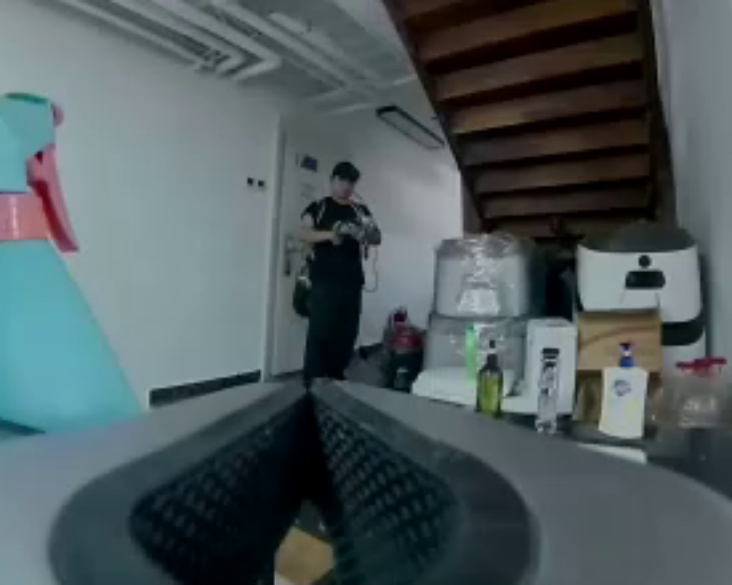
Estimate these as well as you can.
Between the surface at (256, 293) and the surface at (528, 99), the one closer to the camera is the surface at (528, 99).
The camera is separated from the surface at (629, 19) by 1.50 metres.
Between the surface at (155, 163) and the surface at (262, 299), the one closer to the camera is the surface at (155, 163).
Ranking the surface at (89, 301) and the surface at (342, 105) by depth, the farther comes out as the surface at (342, 105).
